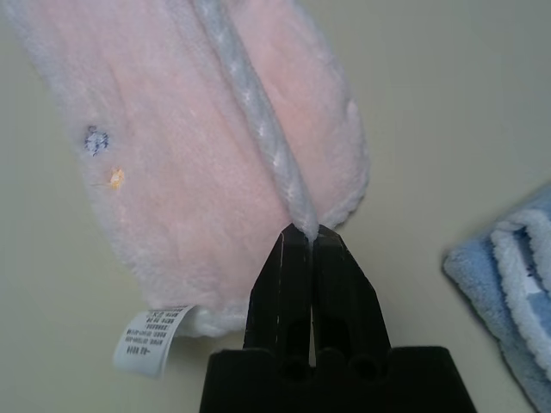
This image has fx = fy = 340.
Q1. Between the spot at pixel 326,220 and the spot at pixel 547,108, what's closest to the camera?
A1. spot at pixel 326,220

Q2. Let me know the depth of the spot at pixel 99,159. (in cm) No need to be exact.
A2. 14

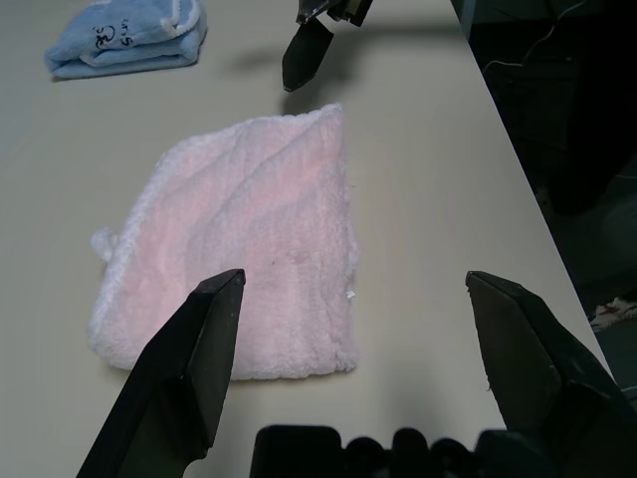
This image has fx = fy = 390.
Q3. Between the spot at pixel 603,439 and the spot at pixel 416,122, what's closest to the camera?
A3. spot at pixel 603,439

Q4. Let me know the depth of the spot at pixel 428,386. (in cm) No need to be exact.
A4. 17

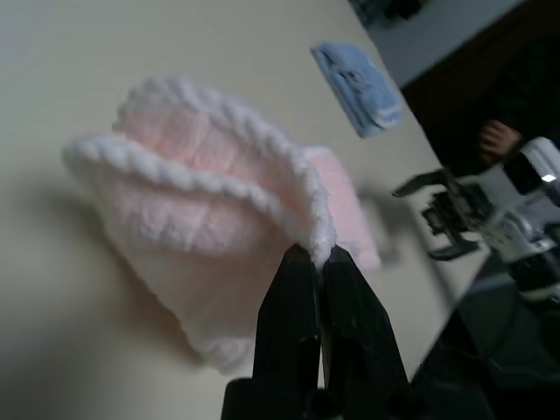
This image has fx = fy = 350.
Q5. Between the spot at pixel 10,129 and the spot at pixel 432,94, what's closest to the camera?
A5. spot at pixel 10,129

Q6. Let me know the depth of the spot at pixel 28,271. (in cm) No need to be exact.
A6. 17

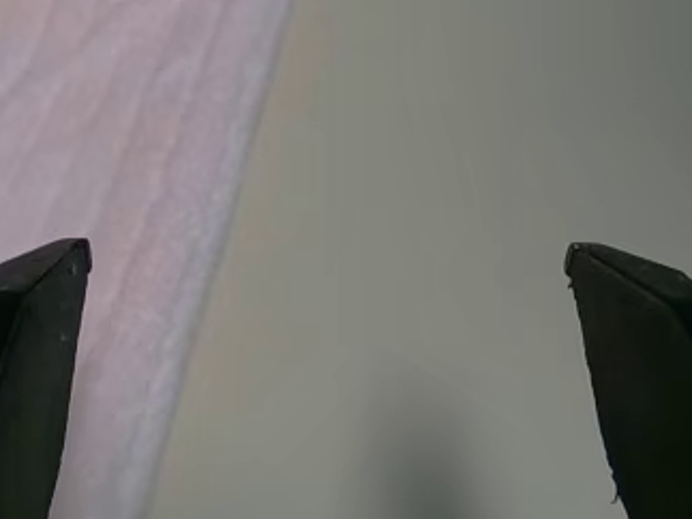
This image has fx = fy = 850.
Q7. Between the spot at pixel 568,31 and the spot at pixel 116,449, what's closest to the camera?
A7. spot at pixel 116,449

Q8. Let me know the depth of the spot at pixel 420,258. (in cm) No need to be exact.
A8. 20

